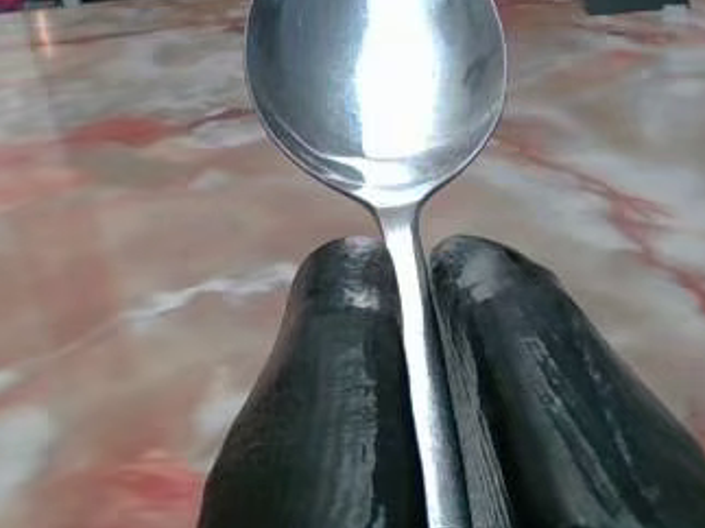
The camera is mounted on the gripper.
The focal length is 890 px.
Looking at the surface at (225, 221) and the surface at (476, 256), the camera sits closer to the surface at (476, 256).
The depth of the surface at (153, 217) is 36.1 centimetres.
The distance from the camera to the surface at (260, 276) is 30.9 centimetres.
